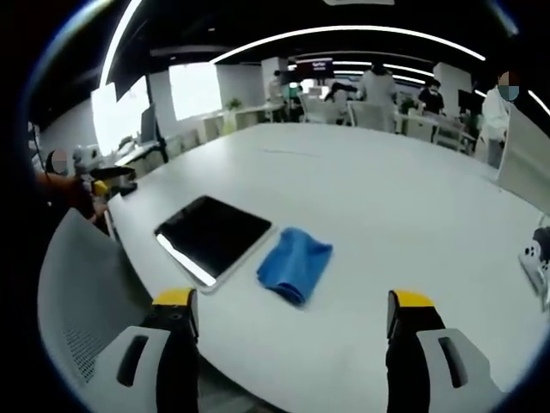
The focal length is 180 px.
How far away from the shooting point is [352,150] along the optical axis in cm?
61.1

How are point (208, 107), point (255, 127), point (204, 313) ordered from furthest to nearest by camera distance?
point (208, 107), point (255, 127), point (204, 313)

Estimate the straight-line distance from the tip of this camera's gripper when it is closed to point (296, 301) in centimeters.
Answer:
8.6

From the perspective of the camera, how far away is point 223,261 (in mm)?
246

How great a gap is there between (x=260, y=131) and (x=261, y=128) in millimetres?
97

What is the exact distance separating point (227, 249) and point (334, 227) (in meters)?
0.177

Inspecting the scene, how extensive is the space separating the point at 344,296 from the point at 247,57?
6906 mm

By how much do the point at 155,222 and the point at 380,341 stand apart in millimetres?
479

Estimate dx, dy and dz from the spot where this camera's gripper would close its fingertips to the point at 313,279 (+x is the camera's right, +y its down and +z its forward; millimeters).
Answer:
(26, 31, 82)

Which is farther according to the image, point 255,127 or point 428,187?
point 255,127

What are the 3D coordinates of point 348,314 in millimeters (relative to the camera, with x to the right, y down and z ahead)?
(74, 120, 172)

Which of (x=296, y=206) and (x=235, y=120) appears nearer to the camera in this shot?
(x=296, y=206)

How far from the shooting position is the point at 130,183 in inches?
21.93

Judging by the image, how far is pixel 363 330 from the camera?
0.151 metres

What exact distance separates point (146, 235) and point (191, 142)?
15.871 feet

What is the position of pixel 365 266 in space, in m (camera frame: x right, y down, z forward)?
(0.114, 0.078, 0.223)

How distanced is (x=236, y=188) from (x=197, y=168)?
28.9 centimetres

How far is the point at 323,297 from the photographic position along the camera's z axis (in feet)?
0.641

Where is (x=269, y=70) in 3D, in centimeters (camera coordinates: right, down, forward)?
(-47.5, -484.9, 494.7)

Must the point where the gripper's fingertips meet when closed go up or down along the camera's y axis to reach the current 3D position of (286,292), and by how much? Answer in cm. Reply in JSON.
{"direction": "down", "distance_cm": 4.6}

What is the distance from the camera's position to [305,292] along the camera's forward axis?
18.8 cm

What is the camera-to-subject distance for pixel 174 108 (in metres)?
3.608

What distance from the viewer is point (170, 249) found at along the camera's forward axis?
0.272 meters

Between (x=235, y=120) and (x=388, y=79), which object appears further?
(x=235, y=120)

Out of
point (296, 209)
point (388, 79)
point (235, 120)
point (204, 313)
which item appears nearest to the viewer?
point (204, 313)

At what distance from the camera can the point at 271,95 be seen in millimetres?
4218

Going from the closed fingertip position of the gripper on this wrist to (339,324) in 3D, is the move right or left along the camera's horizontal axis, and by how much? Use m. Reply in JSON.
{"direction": "right", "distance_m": 0.050}
